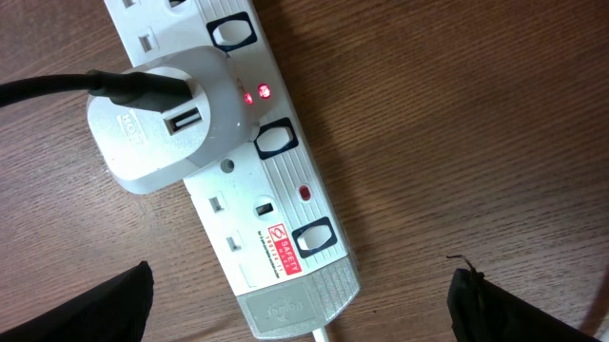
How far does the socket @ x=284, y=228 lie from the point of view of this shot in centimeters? 15.6
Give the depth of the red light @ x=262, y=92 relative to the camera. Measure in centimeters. 15.1
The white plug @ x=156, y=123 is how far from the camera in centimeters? 12.0
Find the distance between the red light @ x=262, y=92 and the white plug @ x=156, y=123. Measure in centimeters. 5.2
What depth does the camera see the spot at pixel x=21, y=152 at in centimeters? 19.8
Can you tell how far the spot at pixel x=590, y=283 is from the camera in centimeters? 16.6
